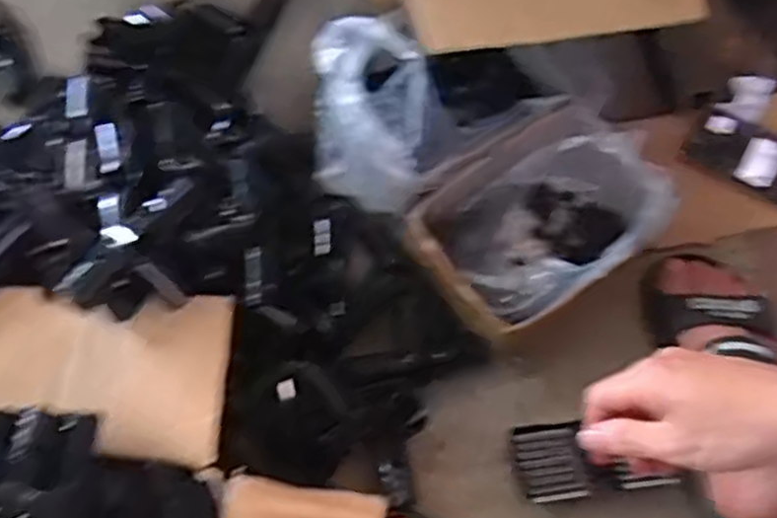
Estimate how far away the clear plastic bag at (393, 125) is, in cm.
76.5
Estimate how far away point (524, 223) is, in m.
0.681
